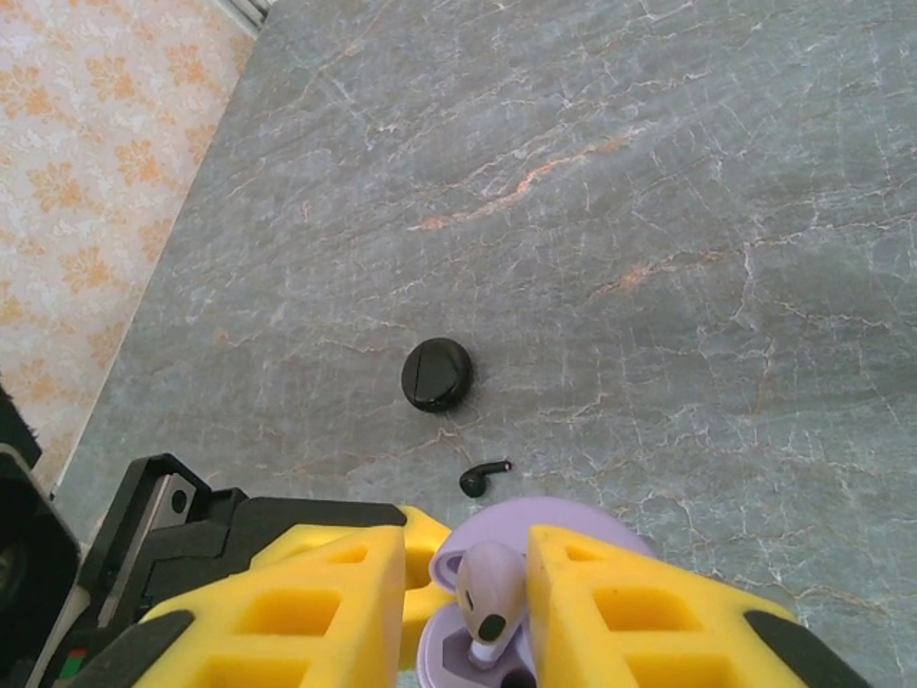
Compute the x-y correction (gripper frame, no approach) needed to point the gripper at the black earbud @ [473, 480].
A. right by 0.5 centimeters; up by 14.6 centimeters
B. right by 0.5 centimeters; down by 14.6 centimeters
B.
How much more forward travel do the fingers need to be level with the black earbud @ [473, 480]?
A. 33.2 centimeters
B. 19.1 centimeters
B.
